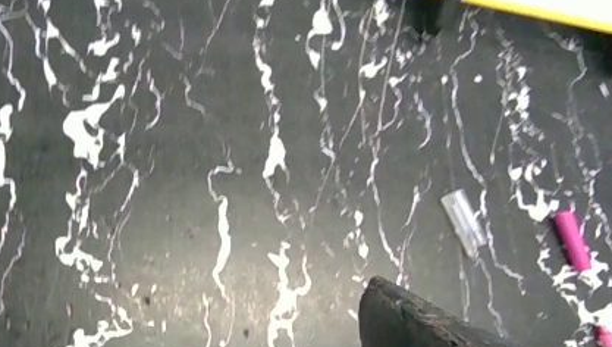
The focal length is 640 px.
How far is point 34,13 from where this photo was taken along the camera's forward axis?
40.3cm

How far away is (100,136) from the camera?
39.3cm

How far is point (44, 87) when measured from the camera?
0.390 m

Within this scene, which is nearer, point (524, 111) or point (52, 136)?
point (52, 136)

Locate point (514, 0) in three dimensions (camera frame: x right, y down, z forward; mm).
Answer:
(142, -121, 490)

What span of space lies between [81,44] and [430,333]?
1.175ft

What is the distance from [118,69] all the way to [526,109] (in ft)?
0.968

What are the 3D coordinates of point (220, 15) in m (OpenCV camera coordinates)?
(-0.061, -0.110, 0.447)

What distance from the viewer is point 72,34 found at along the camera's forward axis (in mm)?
408

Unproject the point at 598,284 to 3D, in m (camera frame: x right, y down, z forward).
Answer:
(0.195, 0.077, 0.475)

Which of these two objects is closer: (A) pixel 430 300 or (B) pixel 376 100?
(A) pixel 430 300

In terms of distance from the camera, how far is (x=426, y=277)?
43.5cm

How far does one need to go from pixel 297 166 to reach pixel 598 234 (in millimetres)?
220

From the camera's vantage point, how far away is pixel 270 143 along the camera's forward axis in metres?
0.429

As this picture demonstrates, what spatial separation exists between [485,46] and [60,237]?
33.8 cm

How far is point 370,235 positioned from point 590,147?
0.189 metres

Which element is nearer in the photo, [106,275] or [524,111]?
[106,275]

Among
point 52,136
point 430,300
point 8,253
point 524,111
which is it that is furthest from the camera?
point 524,111

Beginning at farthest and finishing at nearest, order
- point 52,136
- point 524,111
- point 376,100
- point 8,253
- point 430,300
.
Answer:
point 524,111
point 376,100
point 430,300
point 52,136
point 8,253

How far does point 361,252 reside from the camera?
42.6cm

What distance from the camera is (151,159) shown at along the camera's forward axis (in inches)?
15.71

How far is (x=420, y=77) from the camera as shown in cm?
48.2

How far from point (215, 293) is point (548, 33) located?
0.329 m
